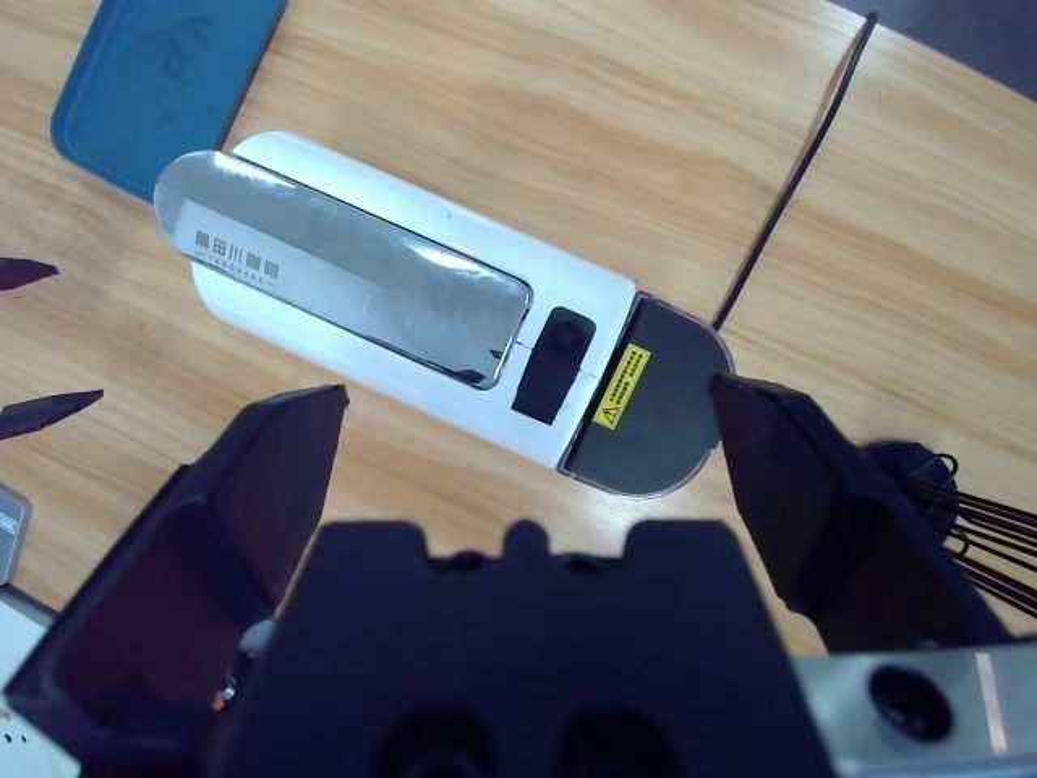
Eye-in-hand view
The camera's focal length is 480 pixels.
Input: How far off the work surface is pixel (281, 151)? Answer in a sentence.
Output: Its height is 20.7 centimetres.
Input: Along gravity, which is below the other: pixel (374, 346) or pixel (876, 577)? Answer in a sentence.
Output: It's pixel (374, 346).
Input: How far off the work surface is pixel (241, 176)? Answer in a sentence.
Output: It's 21.8 centimetres up.
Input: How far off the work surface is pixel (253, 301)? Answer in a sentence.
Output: It's 21.1 centimetres up.
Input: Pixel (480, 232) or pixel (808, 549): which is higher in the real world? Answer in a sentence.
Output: Pixel (808, 549) is higher.
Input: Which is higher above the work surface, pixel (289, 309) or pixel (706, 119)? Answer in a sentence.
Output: Pixel (289, 309) is higher.
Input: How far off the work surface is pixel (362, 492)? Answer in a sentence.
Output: It's 0.0 centimetres up.
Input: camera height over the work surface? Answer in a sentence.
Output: The camera is at 42.2 centimetres.
